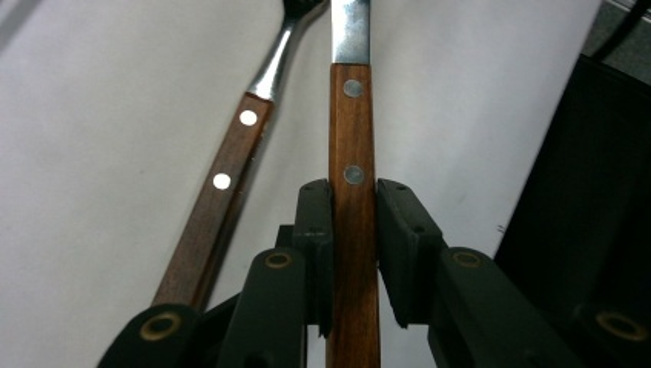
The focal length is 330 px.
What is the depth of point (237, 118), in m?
0.130
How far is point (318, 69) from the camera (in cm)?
14.5
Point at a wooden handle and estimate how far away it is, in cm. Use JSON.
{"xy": [195, 264], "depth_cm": 12.1}
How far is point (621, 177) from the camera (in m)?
0.196
